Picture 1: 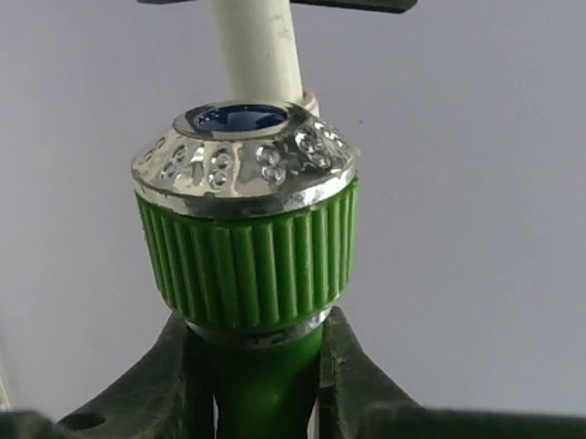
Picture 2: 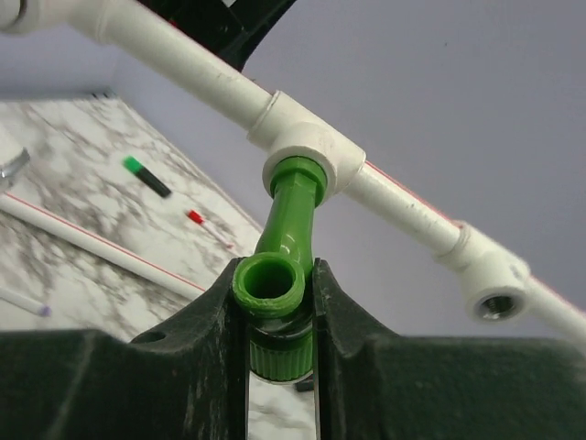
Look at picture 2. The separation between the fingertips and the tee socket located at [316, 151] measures 5.8cm.
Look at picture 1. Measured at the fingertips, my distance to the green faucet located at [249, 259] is 6.1cm.
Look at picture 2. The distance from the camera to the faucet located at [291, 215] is 14.1cm.
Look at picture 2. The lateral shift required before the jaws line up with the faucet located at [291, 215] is 0.4cm right.
